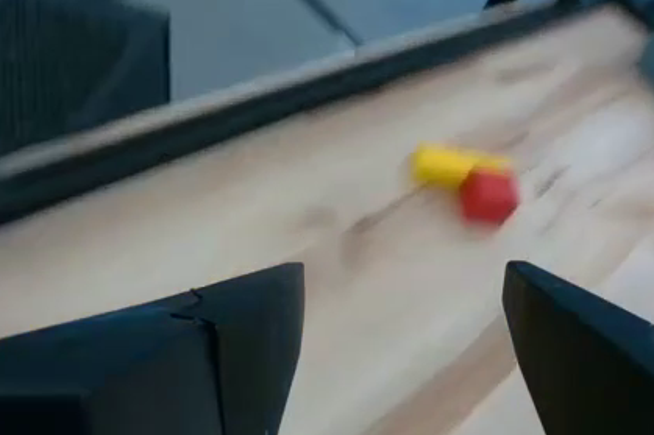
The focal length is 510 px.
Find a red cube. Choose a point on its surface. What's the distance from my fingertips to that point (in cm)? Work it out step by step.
Where the fingertips would meet: at (406, 287), depth ~ 11.0 cm
Red cube: at (487, 192), depth ~ 34.6 cm
Forward = object depth - fingertip depth = 34.6 - 11.0 = 23.6 cm
Right of the fingertips ~ 7.8 cm
Down from the fingertips ~ -2.3 cm
Distance = sqrt(forward**2 + right**2 + down**2) = sqrt(23.6**2 + 7.8**2 + (-2.3)**2) = 25.0 cm
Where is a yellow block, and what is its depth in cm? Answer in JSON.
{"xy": [442, 162], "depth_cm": 36.8}
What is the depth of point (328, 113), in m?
0.389
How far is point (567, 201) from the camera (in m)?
0.404
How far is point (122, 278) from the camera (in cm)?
26.9
